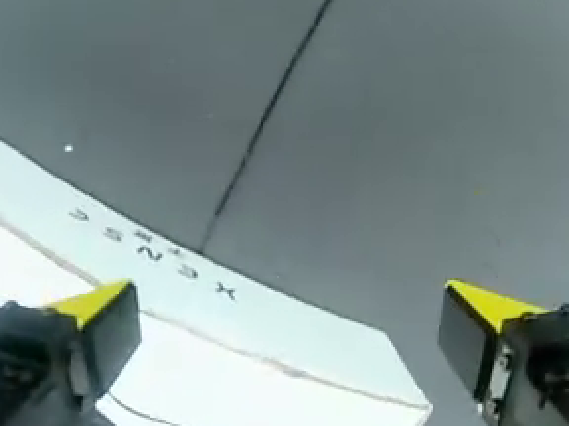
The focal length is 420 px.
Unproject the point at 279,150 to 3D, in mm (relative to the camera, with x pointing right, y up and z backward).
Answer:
(-3, 44, -291)

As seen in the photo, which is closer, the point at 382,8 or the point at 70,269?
the point at 70,269

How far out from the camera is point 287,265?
1.013 feet

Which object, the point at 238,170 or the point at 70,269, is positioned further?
the point at 238,170

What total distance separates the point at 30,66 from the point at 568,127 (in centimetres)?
45.3

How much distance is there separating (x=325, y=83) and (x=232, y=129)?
73mm

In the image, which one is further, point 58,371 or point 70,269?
point 70,269

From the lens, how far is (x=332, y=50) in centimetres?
27.8

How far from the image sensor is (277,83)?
0.281 m

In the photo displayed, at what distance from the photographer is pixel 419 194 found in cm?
30.3

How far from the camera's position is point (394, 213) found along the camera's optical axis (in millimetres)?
305

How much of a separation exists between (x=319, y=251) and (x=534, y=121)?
0.209m

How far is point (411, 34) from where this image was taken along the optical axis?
0.914 feet

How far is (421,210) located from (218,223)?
152 millimetres

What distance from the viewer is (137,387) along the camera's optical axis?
324 millimetres

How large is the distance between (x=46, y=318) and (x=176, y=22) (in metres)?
0.249

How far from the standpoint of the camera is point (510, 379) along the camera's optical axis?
2.89 inches

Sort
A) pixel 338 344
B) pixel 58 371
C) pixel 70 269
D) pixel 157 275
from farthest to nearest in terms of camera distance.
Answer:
pixel 338 344, pixel 157 275, pixel 70 269, pixel 58 371

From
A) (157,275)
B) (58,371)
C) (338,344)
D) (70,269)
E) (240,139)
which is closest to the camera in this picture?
(58,371)

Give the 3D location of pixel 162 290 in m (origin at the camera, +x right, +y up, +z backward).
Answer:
(-0.066, -0.044, -0.219)

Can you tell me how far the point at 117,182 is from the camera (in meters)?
0.289

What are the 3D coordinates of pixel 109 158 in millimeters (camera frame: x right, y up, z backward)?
(-128, 37, -285)

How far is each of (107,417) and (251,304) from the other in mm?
169
